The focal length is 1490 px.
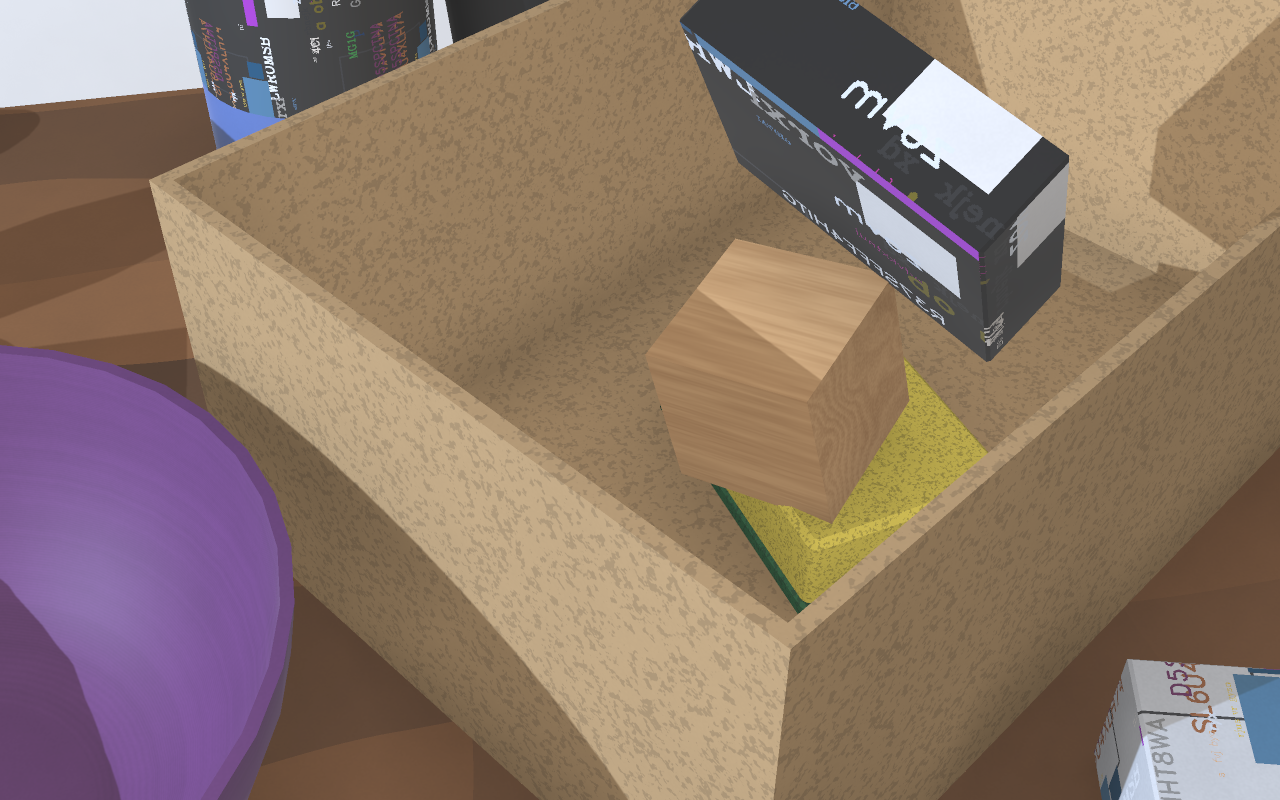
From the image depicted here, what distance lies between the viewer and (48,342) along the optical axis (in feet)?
1.63

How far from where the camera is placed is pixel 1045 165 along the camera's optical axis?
0.30 meters

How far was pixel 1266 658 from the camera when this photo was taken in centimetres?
40.1

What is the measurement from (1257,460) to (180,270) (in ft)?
1.03

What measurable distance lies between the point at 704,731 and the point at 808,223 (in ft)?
0.96

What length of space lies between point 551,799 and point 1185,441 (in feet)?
0.59

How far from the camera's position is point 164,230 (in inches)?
14.31

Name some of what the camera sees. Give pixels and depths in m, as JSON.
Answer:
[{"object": "box", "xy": [890, 157], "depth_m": 0.310}]

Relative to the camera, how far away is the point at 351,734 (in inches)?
15.01

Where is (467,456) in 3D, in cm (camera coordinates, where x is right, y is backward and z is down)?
(-3.5, -30.4, 1.2)

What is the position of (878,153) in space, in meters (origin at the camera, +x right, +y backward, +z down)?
(0.050, -0.311, -0.051)

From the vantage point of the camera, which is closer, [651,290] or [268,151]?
[268,151]

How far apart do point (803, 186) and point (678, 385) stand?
60mm

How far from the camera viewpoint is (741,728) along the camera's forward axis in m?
0.28

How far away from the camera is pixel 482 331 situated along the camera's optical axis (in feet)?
1.53

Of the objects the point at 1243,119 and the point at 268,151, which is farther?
the point at 1243,119

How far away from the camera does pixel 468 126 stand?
0.42 meters

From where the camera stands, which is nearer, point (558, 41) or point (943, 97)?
point (943, 97)
